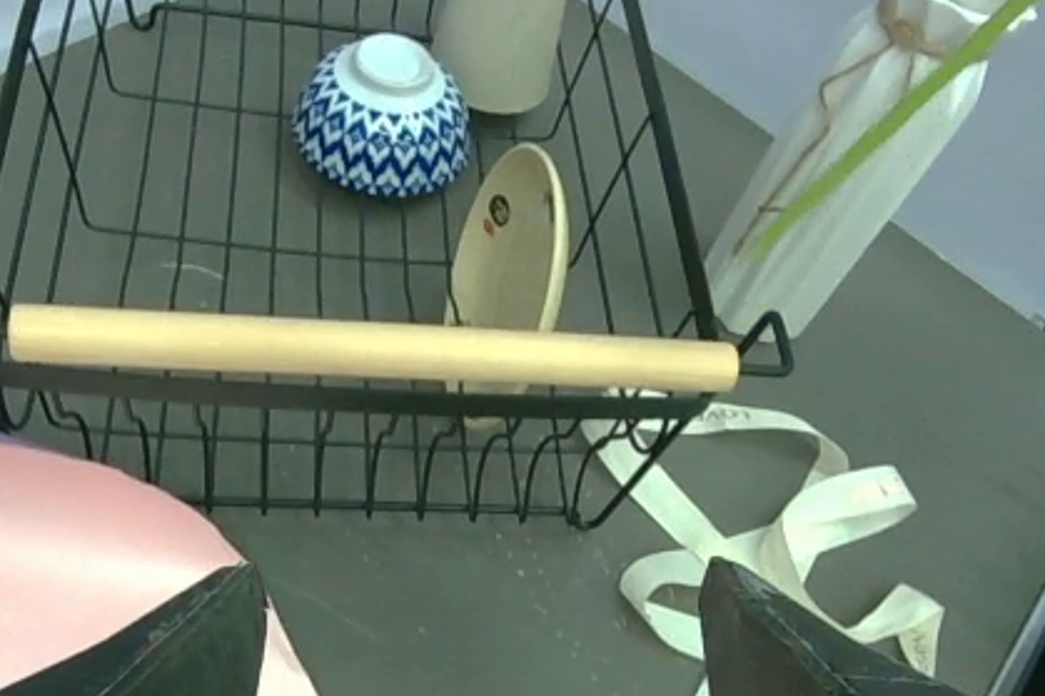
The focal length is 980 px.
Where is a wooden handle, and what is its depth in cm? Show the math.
Position in the image: (123, 338)
Edge pixels: (7, 333), (737, 369)
Size in pixels = √((737 − 7)² + (369 − 333)²) = 731 px
Actual size ≈ 24.6 cm
Depth = focal length × actual size / size in pixels = 980 × 24.6 / 731 = 33.0 cm
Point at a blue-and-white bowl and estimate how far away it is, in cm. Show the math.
Position in the image: (385, 118)
Edge pixels: (295, 114), (467, 114)
Size in pixels = 467 − 295 = 172 px
Actual size ≈ 10.7 cm
Depth = focal length × actual size / size in pixels = 980 × 10.7 / 172 = 61.0 cm
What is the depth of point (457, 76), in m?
0.652
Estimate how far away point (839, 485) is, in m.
0.571
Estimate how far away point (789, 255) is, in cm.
57.7
